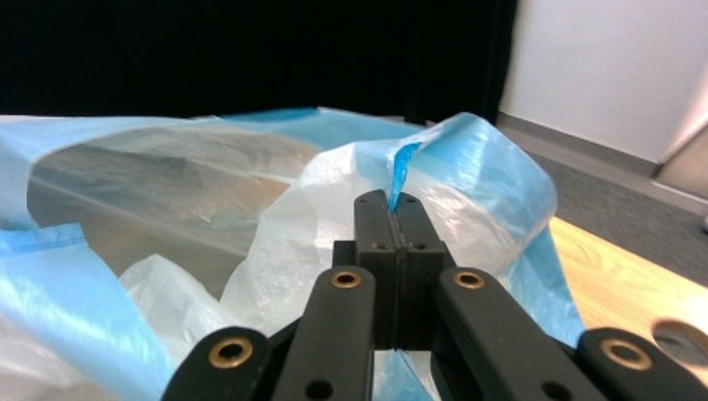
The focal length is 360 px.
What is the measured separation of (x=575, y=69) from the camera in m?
1.557

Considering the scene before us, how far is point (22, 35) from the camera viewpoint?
87.6cm

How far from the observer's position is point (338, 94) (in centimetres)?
146.5

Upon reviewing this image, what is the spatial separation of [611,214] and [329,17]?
1278 millimetres

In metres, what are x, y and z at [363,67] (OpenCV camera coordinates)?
(0.041, -0.533, 1.462)

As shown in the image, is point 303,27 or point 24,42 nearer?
point 24,42

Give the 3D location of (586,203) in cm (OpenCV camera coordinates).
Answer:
(92.6, 1.2, 142.8)

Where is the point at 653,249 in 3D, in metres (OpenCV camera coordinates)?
(1.011, 0.168, 1.211)

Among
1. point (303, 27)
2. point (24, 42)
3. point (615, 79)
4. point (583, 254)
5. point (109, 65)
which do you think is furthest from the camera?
point (615, 79)

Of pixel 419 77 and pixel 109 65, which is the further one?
pixel 419 77

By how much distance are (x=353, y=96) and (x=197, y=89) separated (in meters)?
0.611

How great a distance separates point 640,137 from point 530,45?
0.613 meters

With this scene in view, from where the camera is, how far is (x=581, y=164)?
162.6cm

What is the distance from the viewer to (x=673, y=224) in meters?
1.293

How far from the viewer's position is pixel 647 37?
1.326m

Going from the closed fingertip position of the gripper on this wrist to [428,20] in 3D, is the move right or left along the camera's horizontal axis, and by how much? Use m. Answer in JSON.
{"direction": "right", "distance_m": 0.291}

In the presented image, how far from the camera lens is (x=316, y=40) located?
1.306 m

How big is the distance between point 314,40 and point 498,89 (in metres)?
1.010

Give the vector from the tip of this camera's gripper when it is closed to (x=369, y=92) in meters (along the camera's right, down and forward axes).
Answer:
(0.063, -0.461, 1.430)

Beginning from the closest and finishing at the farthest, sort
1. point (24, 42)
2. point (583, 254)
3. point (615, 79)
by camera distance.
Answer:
point (583, 254), point (24, 42), point (615, 79)

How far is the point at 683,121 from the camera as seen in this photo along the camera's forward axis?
1.367m

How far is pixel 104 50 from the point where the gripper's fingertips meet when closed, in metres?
1.191

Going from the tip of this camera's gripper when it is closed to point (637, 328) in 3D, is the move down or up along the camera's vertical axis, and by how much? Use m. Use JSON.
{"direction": "down", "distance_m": 0.118}

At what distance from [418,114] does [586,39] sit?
73.6 cm

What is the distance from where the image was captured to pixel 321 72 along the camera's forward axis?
1376 millimetres

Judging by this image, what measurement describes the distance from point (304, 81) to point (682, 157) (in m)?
1.659

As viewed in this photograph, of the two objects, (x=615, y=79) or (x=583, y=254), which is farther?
(x=615, y=79)
